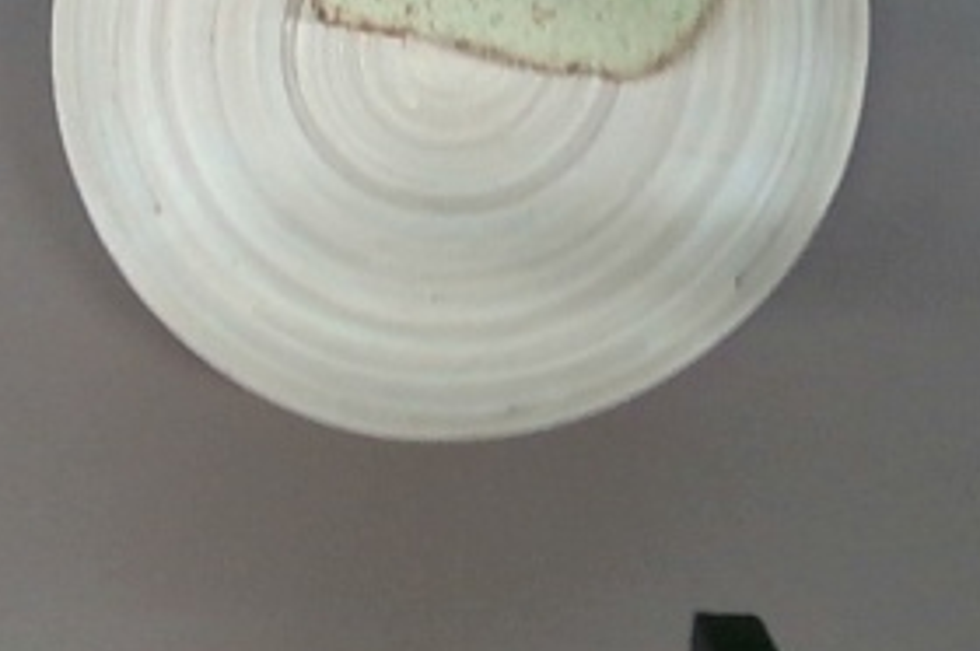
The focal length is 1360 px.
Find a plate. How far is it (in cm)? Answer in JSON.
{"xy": [421, 243], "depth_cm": 54.7}
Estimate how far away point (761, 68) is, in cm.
51.7
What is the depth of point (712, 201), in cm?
53.4
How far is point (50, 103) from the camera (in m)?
0.540
